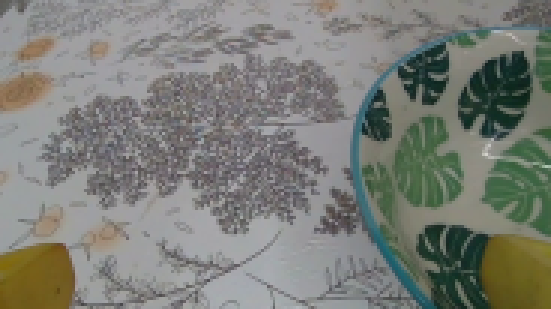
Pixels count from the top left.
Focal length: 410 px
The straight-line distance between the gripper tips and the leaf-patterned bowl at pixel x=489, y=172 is 111 mm.
